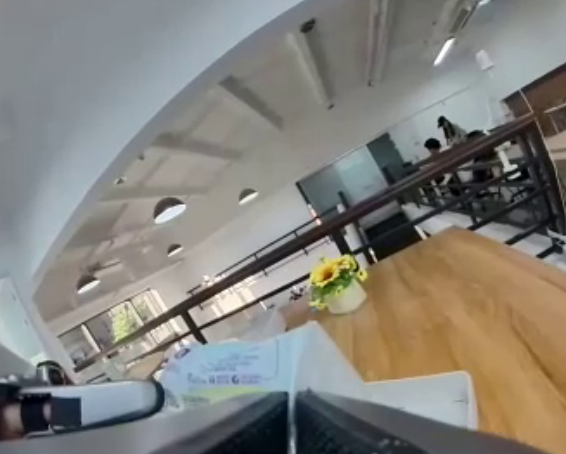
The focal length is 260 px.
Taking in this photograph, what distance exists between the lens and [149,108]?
1.597 metres

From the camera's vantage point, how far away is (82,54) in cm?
172.3

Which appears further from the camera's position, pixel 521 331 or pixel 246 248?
pixel 246 248

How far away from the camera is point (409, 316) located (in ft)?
1.777

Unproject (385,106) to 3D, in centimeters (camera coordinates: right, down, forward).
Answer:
(249.3, -303.4, 603.1)

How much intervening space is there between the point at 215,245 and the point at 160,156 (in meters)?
2.854

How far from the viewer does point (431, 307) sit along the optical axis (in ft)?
1.704

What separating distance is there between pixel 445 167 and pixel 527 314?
1122mm

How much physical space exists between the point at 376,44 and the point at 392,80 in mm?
1529

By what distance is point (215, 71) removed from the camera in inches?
59.19

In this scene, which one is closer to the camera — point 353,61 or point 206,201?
point 353,61

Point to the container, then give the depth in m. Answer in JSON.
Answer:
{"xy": [409, 402], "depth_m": 0.286}

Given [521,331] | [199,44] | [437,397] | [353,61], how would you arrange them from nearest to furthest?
[437,397] → [521,331] → [199,44] → [353,61]

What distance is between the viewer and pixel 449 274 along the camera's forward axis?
0.615 metres

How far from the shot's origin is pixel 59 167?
1.958 m

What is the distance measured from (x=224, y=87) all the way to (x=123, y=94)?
2.843 m

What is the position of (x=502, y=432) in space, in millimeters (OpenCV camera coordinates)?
(252, 224, 184)

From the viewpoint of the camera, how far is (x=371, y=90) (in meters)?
6.045
